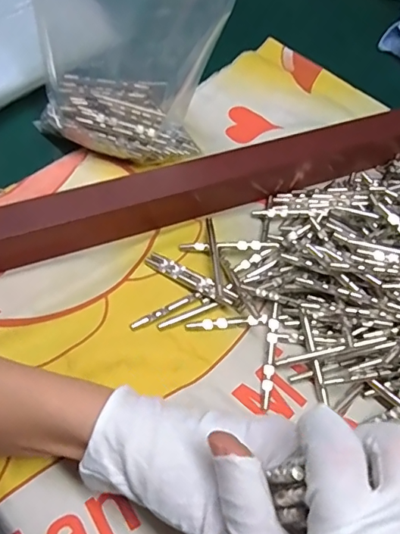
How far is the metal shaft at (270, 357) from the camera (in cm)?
30.4
